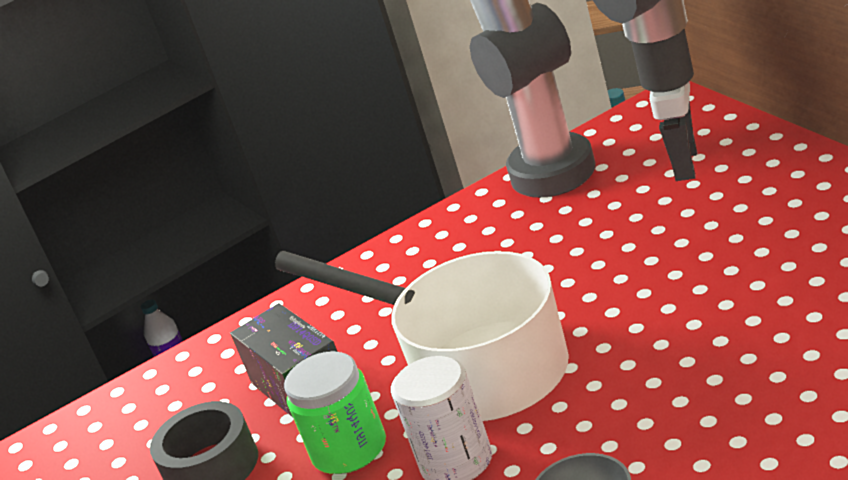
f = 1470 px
**Where along the depth axis is the surface at x=174, y=45, counting from the camera? Use a full sentence.**
The camera sees the surface at x=174, y=45 at a depth of 2.68m.

**distance from camera to the can at x=442, y=419? Use a full sentence.**
From the lens, the can at x=442, y=419 is about 1.39m away.

**The jar at x=334, y=413 or the surface at x=729, y=96: which one is nearer the camera? Use a full sentence.**
Between the jar at x=334, y=413 and the surface at x=729, y=96, the lens is nearest to the jar at x=334, y=413.

**what is distance of the surface at x=638, y=418 to the camera
Use a full sentence.**
The distance between the camera and the surface at x=638, y=418 comes out to 1.44m.

**Looking at this photo, is the surface at x=333, y=282 farther from the camera than the surface at x=342, y=246? Write 1 for yes and 0 for no.**
0

